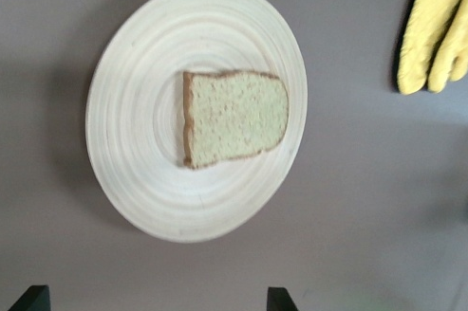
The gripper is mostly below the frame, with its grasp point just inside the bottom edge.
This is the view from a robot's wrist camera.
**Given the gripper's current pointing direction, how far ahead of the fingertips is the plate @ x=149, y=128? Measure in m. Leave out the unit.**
0.275

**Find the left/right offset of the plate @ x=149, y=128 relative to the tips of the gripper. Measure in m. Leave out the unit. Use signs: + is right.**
-0.027

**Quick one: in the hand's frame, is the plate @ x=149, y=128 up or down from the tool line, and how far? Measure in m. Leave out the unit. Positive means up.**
0.087

